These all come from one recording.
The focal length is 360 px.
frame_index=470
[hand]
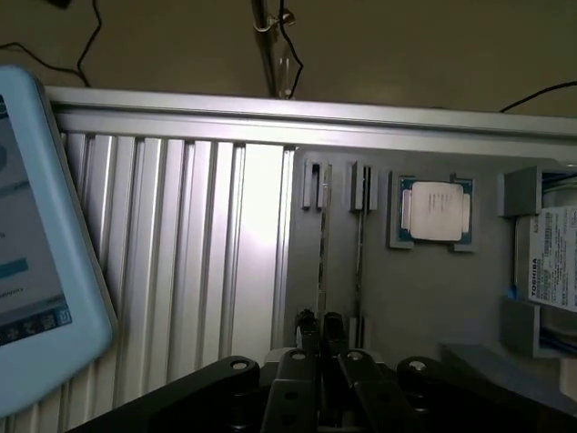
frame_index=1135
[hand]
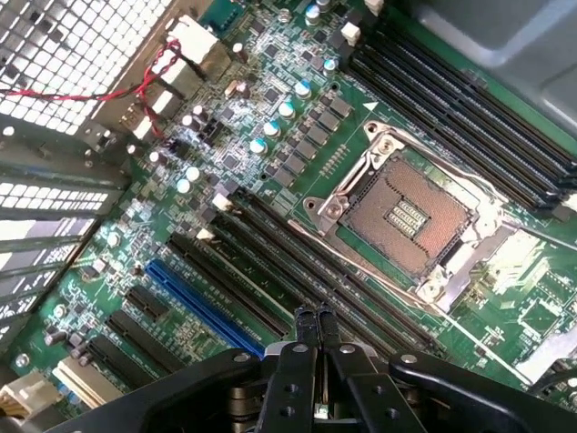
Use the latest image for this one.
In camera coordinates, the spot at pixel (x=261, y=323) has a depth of eight inches.
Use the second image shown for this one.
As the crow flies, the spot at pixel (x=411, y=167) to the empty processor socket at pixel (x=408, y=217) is one inch.
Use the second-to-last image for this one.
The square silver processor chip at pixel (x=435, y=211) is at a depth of ten inches.
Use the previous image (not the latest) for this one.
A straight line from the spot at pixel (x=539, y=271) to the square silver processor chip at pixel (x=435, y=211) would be three inches long.
